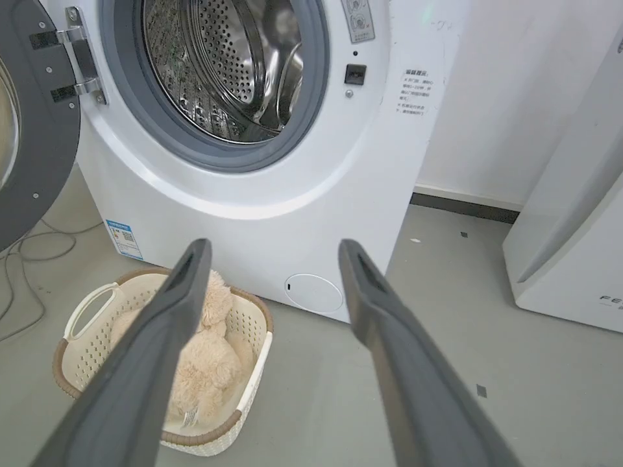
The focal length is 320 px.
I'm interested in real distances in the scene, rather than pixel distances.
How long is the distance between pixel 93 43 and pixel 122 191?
0.26m

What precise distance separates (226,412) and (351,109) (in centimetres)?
43.7

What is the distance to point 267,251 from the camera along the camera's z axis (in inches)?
22.76

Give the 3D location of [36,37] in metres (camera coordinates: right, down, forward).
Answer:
(-0.368, -0.266, 0.370)

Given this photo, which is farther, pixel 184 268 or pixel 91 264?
pixel 91 264

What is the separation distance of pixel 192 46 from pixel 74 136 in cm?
34.9

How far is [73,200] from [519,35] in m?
1.27

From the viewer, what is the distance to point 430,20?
31.4 centimetres

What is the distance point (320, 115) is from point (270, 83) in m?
0.43

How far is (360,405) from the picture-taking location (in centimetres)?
56.1

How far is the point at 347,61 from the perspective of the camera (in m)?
0.37

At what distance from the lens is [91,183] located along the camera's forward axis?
596 mm

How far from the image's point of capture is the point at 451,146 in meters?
0.89

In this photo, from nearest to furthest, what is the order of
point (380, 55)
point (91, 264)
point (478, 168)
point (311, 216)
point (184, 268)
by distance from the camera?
point (184, 268)
point (380, 55)
point (311, 216)
point (91, 264)
point (478, 168)

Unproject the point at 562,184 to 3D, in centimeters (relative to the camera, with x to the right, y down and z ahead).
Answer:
(46.5, -9.2, 64.6)

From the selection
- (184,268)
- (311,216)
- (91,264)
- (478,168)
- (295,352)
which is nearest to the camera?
(184,268)

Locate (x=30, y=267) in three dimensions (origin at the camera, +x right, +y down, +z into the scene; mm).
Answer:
(-716, 88, 719)

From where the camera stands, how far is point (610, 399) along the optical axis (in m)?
0.61

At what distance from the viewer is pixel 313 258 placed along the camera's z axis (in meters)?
0.56

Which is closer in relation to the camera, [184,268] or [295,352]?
[184,268]

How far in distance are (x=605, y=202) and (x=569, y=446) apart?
1.288 ft

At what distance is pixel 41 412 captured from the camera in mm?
479

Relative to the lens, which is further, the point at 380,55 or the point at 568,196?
the point at 568,196
